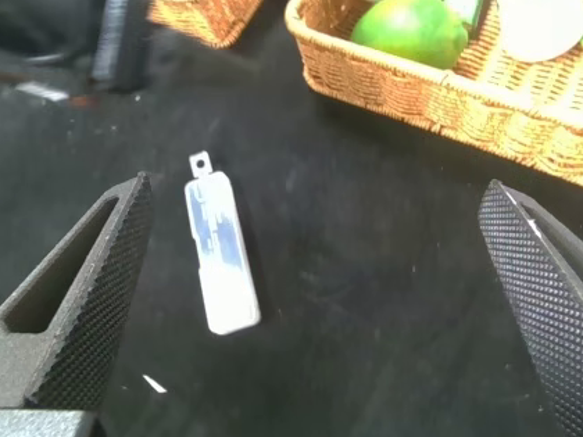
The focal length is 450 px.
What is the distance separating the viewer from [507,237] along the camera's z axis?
0.117 metres

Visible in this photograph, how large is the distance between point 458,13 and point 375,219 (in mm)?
173

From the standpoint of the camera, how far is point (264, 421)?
297 mm

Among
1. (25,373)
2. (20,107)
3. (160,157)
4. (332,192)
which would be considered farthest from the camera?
(20,107)

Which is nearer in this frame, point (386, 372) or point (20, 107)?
point (386, 372)

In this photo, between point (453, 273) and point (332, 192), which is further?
point (332, 192)

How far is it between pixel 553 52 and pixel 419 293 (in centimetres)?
18.5

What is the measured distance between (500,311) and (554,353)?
211 millimetres

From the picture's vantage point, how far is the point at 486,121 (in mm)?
297

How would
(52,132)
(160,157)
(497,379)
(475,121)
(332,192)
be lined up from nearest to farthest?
(497,379), (475,121), (332,192), (160,157), (52,132)

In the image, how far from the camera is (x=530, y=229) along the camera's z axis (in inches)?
4.16

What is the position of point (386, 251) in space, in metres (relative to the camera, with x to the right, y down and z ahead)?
(0.067, 0.023, 0.320)

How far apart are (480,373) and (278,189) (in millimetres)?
192

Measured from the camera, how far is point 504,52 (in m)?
0.348

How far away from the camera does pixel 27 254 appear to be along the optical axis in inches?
15.66

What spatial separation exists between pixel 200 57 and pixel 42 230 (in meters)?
0.220

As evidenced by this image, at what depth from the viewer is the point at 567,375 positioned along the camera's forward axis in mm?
90

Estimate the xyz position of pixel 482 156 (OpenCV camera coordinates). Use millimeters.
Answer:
(139, -46, 330)

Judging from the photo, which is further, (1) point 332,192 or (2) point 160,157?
(2) point 160,157

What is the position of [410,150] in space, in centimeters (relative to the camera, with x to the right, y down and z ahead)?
(9.0, -5.2, 34.5)

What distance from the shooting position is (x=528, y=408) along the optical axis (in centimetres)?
26.5

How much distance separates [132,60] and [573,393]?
21.8cm

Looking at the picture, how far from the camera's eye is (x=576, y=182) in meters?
0.305
